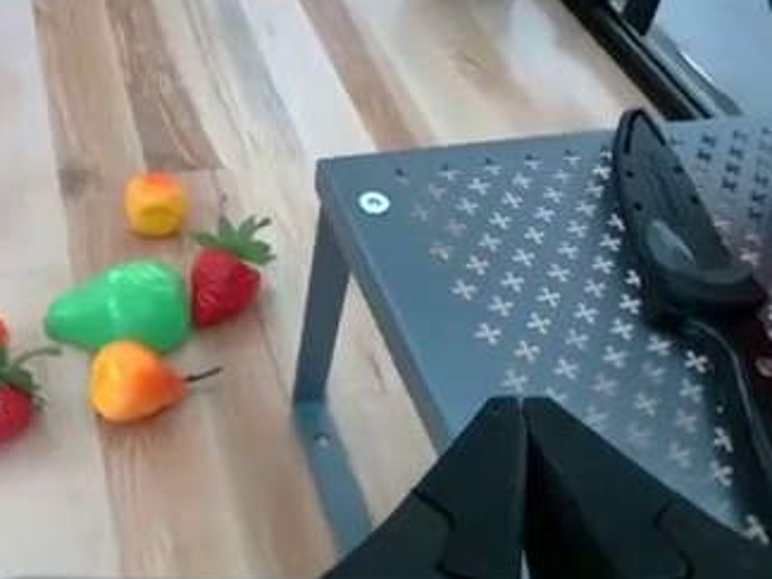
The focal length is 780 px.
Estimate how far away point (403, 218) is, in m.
0.232
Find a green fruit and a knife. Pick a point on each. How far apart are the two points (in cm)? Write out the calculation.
Green fruit: pixel (127, 306), depth ≈ 33.2 cm
Knife: pixel (699, 289), depth ≈ 21.5 cm
Offset in the image plane ≈ 20.8 cm
Depth offset = 33.2 - 21.5 = 11.7 cm
Distance = √(offset in the image plane² + depth offset²) = √(20.8² + 11.7²) = 23.9 cm
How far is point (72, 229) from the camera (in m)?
0.377
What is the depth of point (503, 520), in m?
0.069
